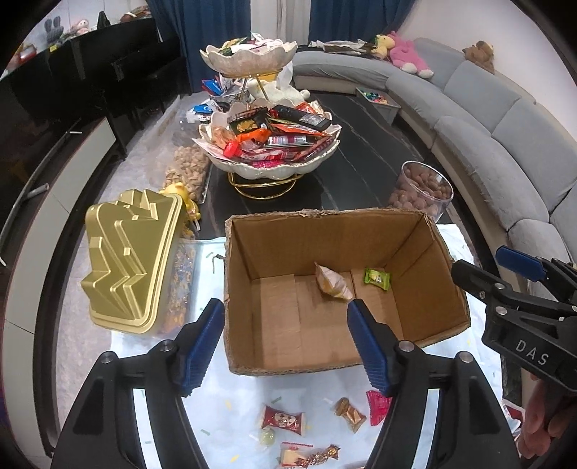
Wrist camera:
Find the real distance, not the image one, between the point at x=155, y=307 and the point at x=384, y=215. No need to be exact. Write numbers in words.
two hundred eighty-one millimetres
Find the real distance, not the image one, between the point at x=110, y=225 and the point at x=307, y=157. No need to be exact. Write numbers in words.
three hundred twenty-one millimetres
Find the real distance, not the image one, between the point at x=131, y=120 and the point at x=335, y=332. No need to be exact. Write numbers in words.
two thousand forty-five millimetres
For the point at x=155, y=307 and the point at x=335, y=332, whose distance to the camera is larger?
the point at x=335, y=332
